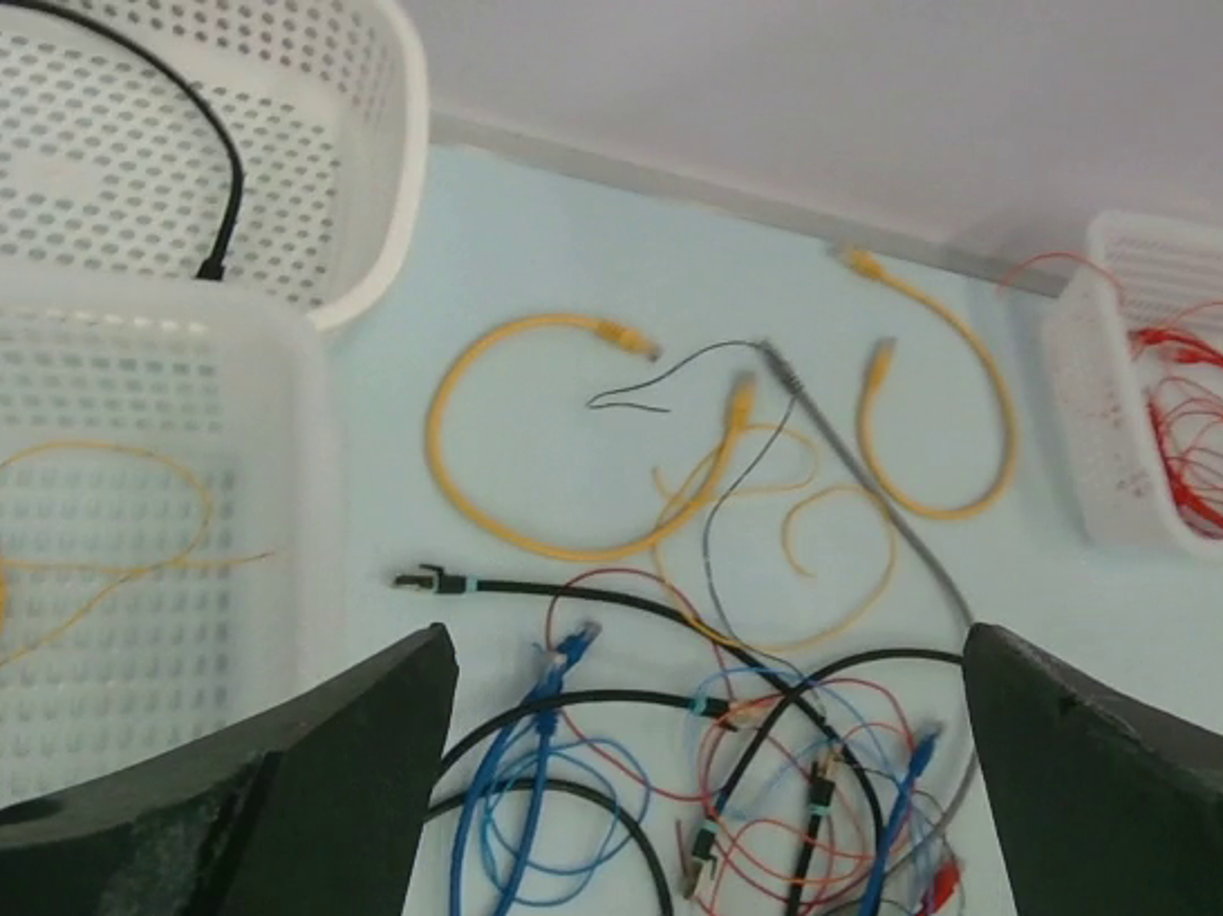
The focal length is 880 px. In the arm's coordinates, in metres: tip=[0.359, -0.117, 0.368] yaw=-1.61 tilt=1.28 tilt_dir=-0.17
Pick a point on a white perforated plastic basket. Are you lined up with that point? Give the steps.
White perforated plastic basket: at (204, 375)
Spot straight below the gripper: (463, 808)
Gap right in the picture ≈ -0.142 m
Gap up in the picture ≈ 0.186 m
Picture right, in the arm's axes = (cos(yaw), sin(yaw)) = (cos(-1.61), sin(-1.61)) = (-0.039, -0.999)
Picture up, in the arm's axes = (-sin(yaw), cos(yaw)) = (0.999, -0.039)
Move = gap right * picture right + gap up * picture up = -0.142 * (-0.039, -0.999) + 0.186 * (0.999, -0.039) = (0.191, 0.135) m
Target = tip + move = (0.359, -0.117) + (0.191, 0.135) = (0.550, 0.018) m
Length of the move = sqrt(0.191^2 + 0.135^2) = 0.234 m
Lined up (within 0.02 m)? 0.234 >= 0.02, so no
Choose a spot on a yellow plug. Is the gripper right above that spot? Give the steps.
Yellow plug: at (617, 334)
Spot straight below the gripper: (463, 808)
Gap right in the picture ≈ 0.066 m
Gap up in the picture ≈ 0.291 m
Picture right, in the arm's axes = (cos(yaw), sin(yaw)) = (cos(-1.61), sin(-1.61)) = (-0.039, -0.999)
Picture up, in the arm's axes = (-sin(yaw), cos(yaw)) = (0.999, -0.039)
Move = gap right * picture right + gap up * picture up = 0.066 * (-0.039, -0.999) + 0.291 * (0.999, -0.039) = (0.288, -0.077) m
Target = tip + move = (0.359, -0.117) + (0.288, -0.077) = (0.647, -0.194) m
Length of the move = sqrt(0.288^2 + (-0.077)^2) = 0.298 m
Lined up (within 0.02 m)? 0.298 >= 0.02, so no
